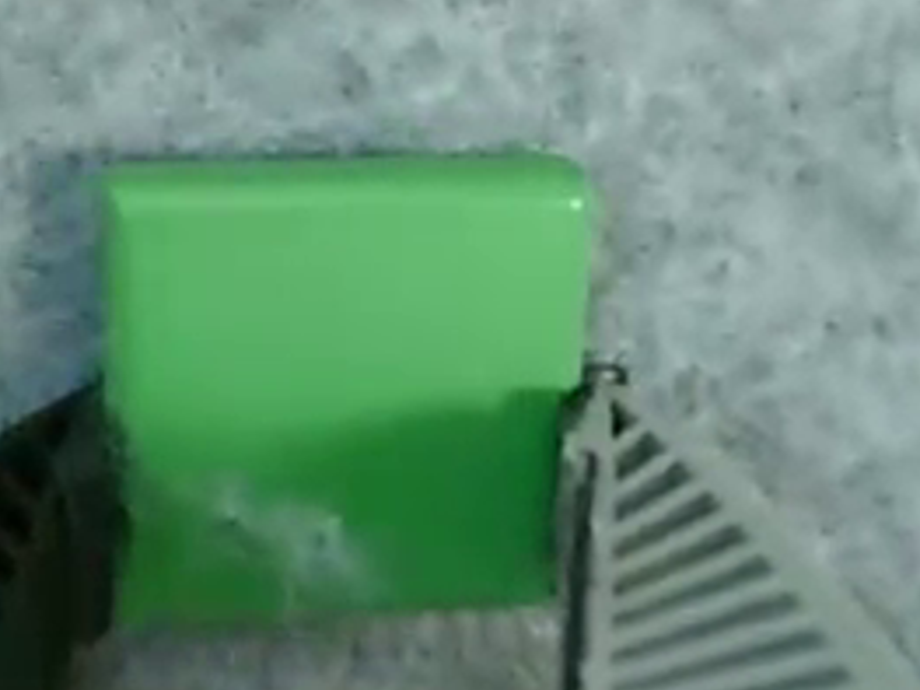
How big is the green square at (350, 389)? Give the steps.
Real size ~ 3.4 cm
Edges: (110, 395), (575, 384)
Size in pixels = sqrt((575 - 110)**2 + (395 - 384)**2) = 465 px
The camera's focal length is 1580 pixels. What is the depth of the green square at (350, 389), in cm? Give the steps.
Distance = focal length * real size / size in pixels = 1580 * 3.4 / 465 = 11.6 cm
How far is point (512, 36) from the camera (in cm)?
11.9
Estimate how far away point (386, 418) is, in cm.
11.5
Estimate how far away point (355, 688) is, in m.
0.132
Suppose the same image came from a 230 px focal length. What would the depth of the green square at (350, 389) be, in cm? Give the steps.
Distance = focal length * real size / size in pixels = 230 * 3.4 / 465 = 1.7 cm
